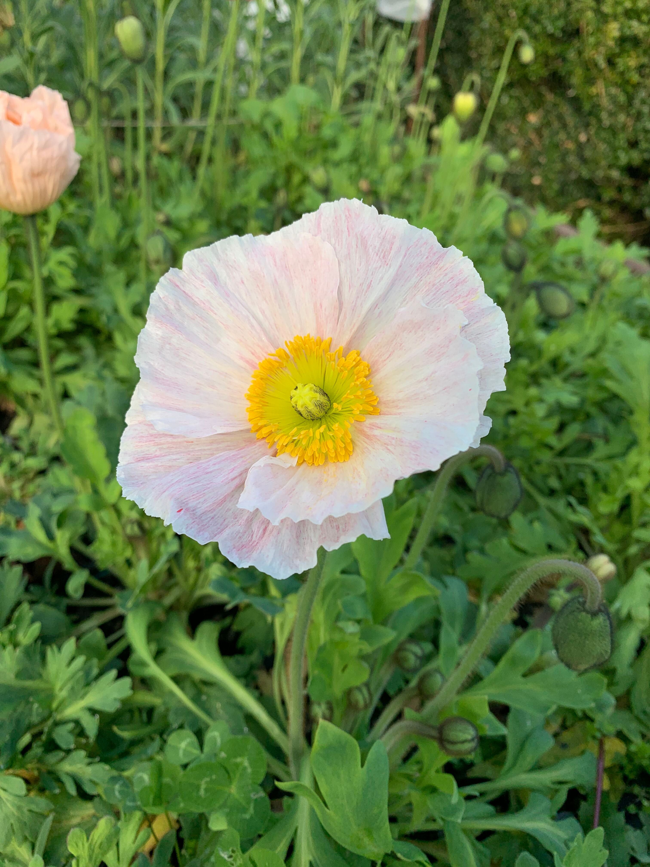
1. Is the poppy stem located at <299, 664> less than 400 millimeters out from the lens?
yes
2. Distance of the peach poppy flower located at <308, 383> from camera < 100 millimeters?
no
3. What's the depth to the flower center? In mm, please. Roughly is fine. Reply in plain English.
That's 190 millimeters.
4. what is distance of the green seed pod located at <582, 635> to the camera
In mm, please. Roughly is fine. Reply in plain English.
That's 223 millimeters.
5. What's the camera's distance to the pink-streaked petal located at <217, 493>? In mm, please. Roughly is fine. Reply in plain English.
183 millimeters or so.
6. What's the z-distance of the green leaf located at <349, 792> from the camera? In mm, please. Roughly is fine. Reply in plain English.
It's 200 millimeters away.
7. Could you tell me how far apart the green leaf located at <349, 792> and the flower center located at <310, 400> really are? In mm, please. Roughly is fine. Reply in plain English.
My estimate is 93 millimeters.
